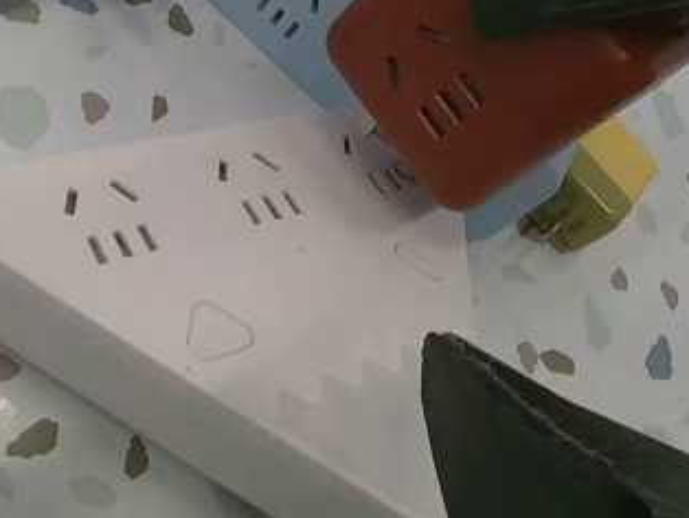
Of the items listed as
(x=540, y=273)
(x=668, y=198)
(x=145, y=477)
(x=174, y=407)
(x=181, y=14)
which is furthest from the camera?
(x=668, y=198)

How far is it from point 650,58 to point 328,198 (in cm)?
7.6

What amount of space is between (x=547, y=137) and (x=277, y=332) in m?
0.07

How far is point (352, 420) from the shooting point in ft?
0.62

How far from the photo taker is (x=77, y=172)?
7.61 inches

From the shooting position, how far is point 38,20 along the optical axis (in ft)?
0.79

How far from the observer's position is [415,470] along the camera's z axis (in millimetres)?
193

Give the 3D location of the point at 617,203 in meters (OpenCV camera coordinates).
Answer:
(0.090, -0.019, 0.301)

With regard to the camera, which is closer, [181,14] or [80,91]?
[80,91]

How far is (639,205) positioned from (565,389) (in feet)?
0.33

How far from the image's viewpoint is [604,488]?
0.290ft

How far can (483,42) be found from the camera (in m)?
0.18

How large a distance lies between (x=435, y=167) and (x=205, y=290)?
5.9 centimetres

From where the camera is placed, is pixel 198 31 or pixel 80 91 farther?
pixel 198 31

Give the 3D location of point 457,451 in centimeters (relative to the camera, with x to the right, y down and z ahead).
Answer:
(1.6, 2.9, 13.4)

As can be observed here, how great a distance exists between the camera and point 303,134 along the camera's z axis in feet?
0.71

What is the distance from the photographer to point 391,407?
19.6cm

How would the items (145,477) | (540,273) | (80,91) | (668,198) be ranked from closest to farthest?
(145,477) < (80,91) < (540,273) < (668,198)

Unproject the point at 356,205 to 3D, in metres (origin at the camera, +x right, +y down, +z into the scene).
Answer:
(0.002, -0.013, 0.213)

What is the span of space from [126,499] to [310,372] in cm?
5.6

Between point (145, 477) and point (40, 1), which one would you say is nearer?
point (145, 477)

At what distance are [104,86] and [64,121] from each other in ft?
0.06

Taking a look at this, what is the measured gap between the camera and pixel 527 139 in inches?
7.28
